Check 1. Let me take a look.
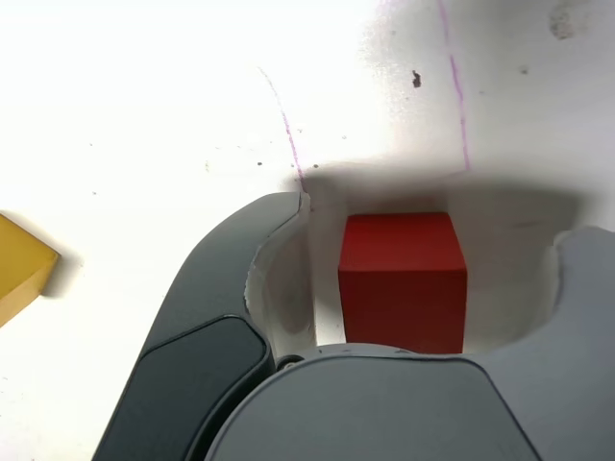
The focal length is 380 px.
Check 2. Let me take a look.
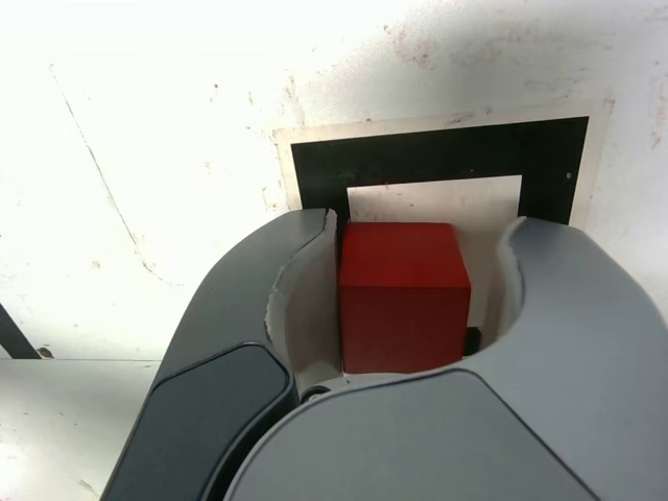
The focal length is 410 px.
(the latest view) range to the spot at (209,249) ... 174 millimeters
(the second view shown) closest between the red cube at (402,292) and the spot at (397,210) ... the red cube at (402,292)
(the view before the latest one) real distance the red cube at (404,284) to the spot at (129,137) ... 126 millimeters
